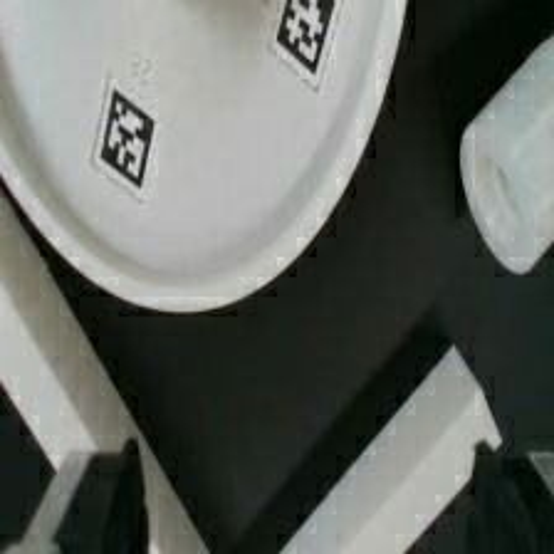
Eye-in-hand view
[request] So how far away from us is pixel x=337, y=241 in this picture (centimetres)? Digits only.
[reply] 19.9
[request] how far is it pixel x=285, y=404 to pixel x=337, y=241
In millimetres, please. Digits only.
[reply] 58
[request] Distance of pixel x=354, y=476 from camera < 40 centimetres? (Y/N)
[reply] Y.
